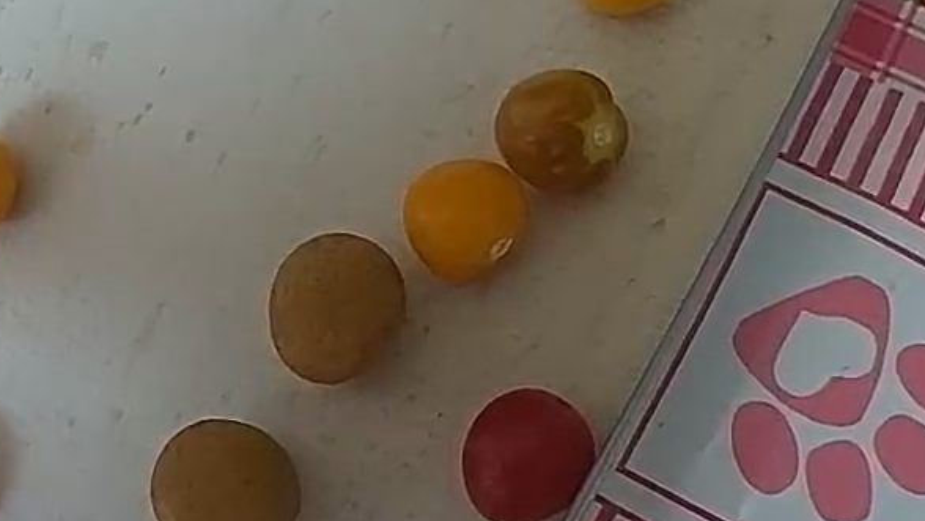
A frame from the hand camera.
From the camera's view, the space between the red tomato at (530, 452) and the brownish-yellow round fruit at (225, 488) lies on which side of the red tomato at (530, 452), right or left? -> Left
If someone accidentally deleted half the image and the brownish-yellow round fruit at (225, 488) vanished, which half went, right or left? -> Left
If the image is read out row by row starting from the top, is the orange fruit at (469, 203) reached before the red tomato at (530, 452)? -> Yes
